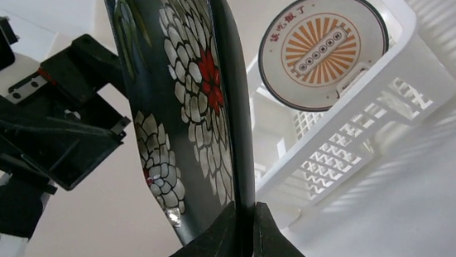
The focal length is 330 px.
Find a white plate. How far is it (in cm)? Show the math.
Location: (329, 36)
Endpoints: (271, 93), (365, 1)
Size in pixels = √((365 − 271)² + (93 − 1)²) = 132 px
Real size ≈ 19.0 cm
Distance = focal length × real size / size in pixels = 330 × 19.0 / 132 = 47.5 cm
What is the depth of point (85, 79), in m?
0.325
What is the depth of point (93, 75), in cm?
33.1
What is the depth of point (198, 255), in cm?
8.4
